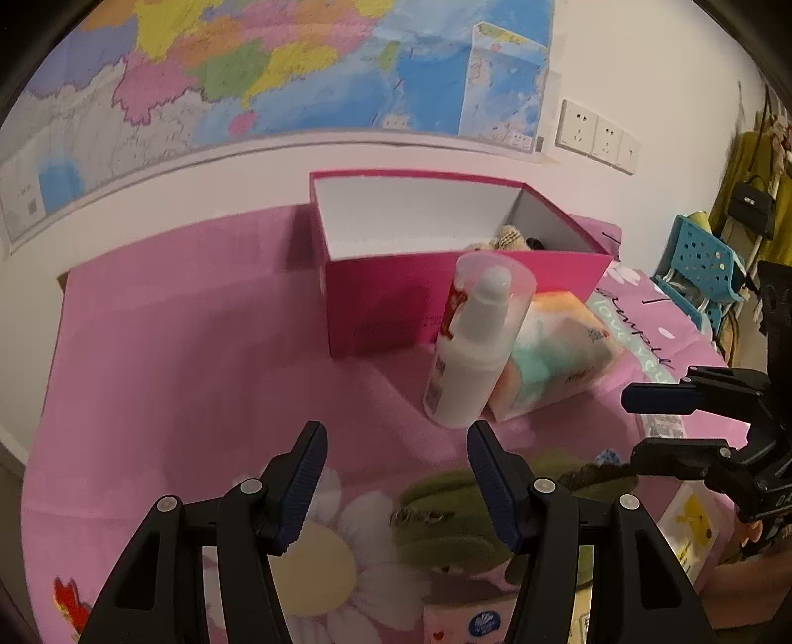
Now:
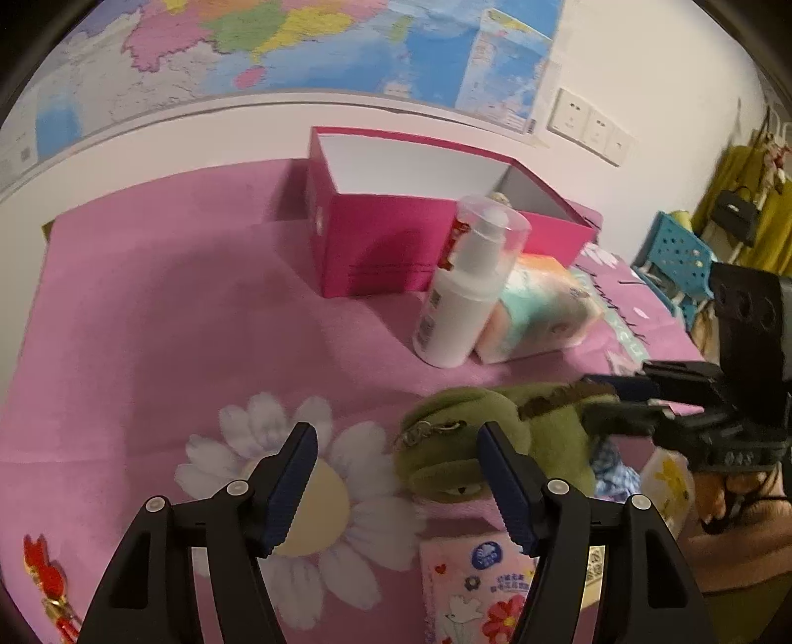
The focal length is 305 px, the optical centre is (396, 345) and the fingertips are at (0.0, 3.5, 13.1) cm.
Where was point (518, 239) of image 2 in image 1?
[526, 289]
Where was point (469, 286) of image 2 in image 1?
[473, 354]
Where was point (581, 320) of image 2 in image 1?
[600, 364]
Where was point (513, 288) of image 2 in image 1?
[525, 342]
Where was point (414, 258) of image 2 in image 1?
[421, 313]
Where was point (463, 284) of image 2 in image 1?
[467, 353]
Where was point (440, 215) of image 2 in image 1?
[444, 268]
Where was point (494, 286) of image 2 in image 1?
[502, 346]
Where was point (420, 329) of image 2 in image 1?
[429, 393]
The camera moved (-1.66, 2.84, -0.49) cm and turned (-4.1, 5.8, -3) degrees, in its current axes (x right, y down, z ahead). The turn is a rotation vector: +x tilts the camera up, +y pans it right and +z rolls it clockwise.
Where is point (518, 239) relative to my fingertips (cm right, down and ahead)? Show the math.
Same point in image 1: (526, 289)
Lens distortion: too large to triangulate
Depth ≈ 15.7 cm
Right of the camera ≈ 6.9 cm
Down from the camera ≈ -6.1 cm
Offset = (right, down, depth) - fingertips = (6.9, -6.1, 15.7) - (0.0, 3.5, 13.1) = (6.9, -9.6, 2.6) cm
Would closing now pinch that exact spot? no
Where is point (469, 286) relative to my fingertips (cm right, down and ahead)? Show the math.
Same point in image 1: (473, 354)
Lens distortion: small
Without the rotation = (473, 354) rotated by (4.1, -5.8, 3) degrees = (441, 335)
Shift in y = 335 - 286 = 49 px
Pixels from centre = 335 - 345 = -10 px
Depth = (focal length * move down - pixels from centre * move ahead) / shift = (305 * 2.84 - (-10) * (-0.49)) / 49 = (866.2 - 4.9) / 49 = 861.3 / 49 = 17.6 cm
Right of the camera = (x - centre x) * depth / focal length = (469 - 396) * 17.6 / 305 = 4.2 cm
Down from the camera = (y - centre y) * depth / focal length = (286 - 345) * 17.6 / 305 = -3.4 cm
Offset = (right, down, depth) - fingertips = (4.2, -3.4, 17.6) - (0.0, 3.5, 13.1) = (4.2, -6.9, 4.5) cm
Would closing now pinch that exact spot? no
